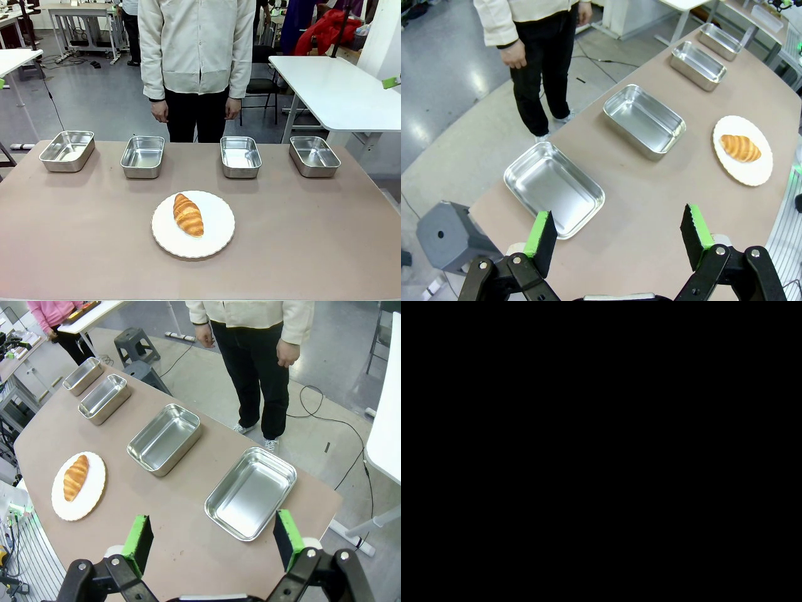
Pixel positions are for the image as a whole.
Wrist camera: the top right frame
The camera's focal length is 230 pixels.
Guess how far the spot at (436, 17) is from the lens.
A) 214.1 cm
B) 364.3 cm
=> A)
Less than 70 cm from the camera: is that where the pan at (555, 187) is?
A) Yes
B) No
=> A)
Which is more close to camera, the spot at (422, 133) or the grey stool at (448, 235)?
A) the grey stool at (448, 235)
B) the spot at (422, 133)
=> A)
